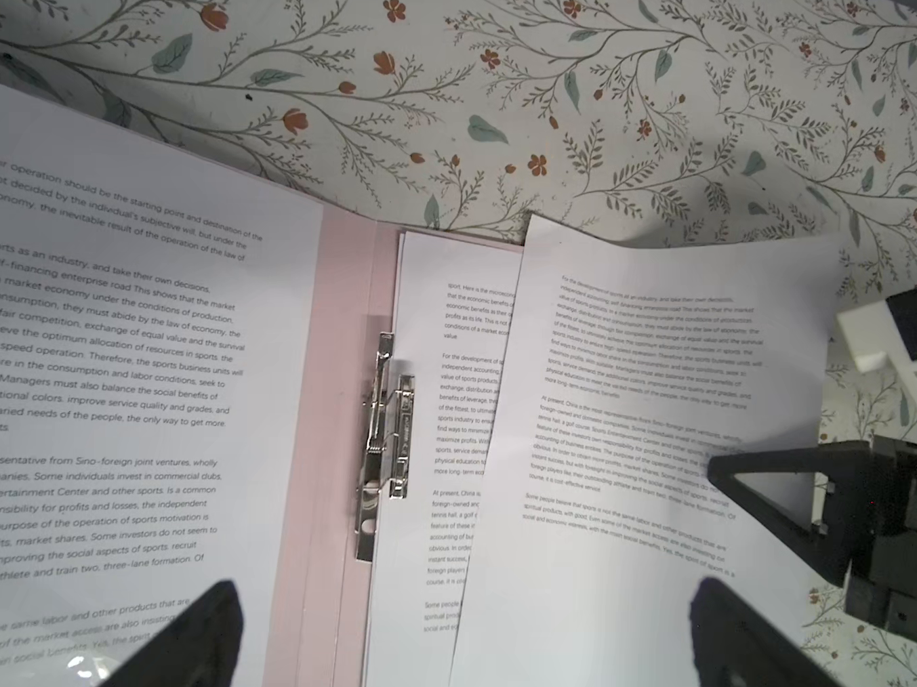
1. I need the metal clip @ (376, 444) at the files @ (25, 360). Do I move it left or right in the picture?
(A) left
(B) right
(A)
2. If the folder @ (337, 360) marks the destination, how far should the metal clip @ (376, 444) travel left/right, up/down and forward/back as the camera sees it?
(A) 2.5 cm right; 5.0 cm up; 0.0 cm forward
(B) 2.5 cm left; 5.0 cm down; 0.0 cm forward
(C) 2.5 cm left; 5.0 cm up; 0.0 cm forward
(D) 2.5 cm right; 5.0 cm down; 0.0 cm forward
(C)
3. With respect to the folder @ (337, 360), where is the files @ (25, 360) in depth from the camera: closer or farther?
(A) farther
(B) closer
(B)
